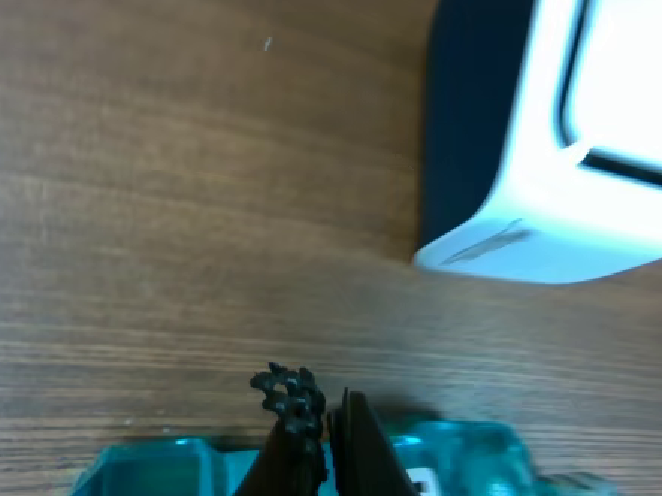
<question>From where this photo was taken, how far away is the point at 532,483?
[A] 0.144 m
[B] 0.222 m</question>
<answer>A</answer>
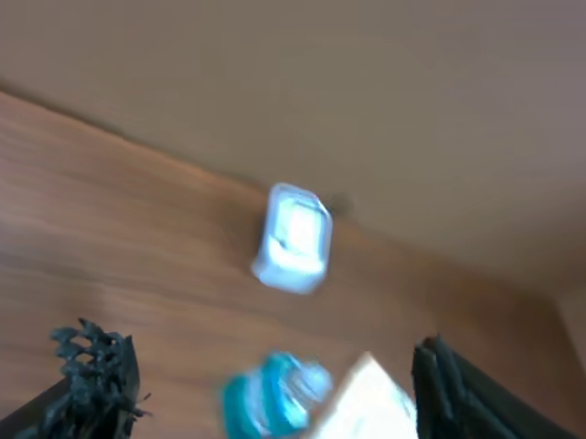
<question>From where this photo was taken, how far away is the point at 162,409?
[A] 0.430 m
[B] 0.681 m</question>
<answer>A</answer>
